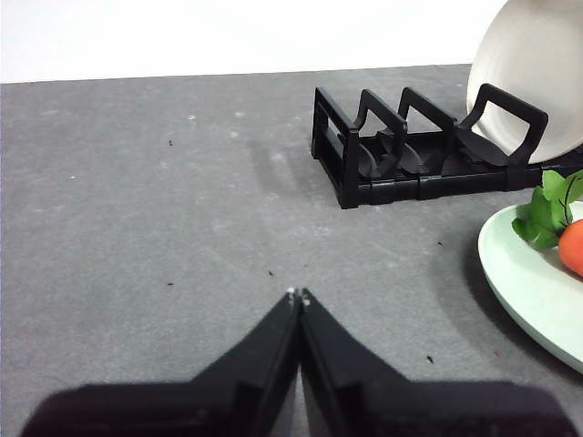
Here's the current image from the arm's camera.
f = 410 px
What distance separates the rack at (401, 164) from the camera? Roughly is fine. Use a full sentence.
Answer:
The camera sees the rack at (401, 164) at a depth of 16 inches.
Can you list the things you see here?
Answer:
There is a black dish rack holding a white dish, a pale plate with a round orange-red item and green leaves on it, and part of a dark gripper at the bottom edge.
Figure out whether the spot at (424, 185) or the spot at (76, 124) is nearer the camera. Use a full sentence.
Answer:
In the depth comparison of the spot at (76, 124) and the spot at (424, 185), the closer one is the spot at (424, 185).
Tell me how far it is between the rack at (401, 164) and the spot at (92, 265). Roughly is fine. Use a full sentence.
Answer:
The vector from the rack at (401, 164) to the spot at (92, 265) has a length of 12 inches.
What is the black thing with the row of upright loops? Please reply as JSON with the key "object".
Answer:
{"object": "dish rack"}
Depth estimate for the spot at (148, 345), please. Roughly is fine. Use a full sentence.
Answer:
The distance between the camera and the spot at (148, 345) comes out to 10 inches.
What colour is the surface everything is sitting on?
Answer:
Speckled dark grey
